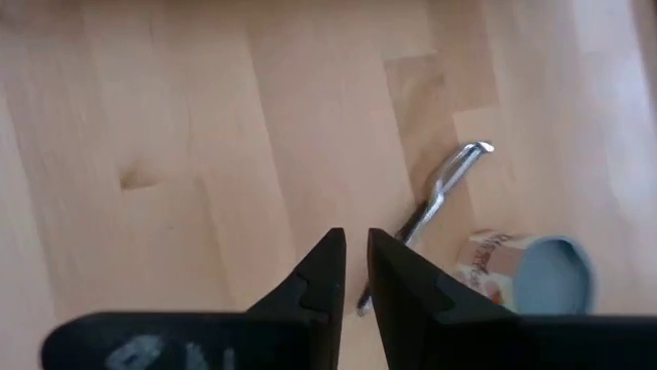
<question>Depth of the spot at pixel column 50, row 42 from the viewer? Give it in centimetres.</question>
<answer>Roughly 19.7 cm.</answer>
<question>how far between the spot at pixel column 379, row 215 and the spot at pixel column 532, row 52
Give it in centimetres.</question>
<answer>Around 19.7 cm.</answer>
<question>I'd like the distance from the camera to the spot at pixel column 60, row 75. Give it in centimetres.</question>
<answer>Looks like 19.7 cm.</answer>
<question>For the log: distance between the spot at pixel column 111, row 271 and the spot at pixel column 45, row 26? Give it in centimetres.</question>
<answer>Roughly 15.2 cm in a straight line.</answer>
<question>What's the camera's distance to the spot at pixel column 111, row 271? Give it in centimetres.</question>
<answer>Roughly 20.0 cm from the viewpoint.</answer>
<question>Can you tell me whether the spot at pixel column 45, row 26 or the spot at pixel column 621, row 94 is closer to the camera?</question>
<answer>It's the spot at pixel column 45, row 26.</answer>
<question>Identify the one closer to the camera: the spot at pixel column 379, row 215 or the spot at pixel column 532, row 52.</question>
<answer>I'd say the spot at pixel column 379, row 215.</answer>
